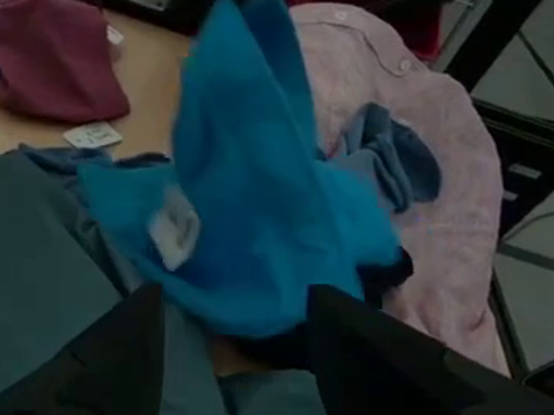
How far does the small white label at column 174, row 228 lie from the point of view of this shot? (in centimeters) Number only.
28.4

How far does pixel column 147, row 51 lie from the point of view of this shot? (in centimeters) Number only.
59.7

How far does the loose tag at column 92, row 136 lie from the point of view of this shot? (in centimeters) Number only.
45.5

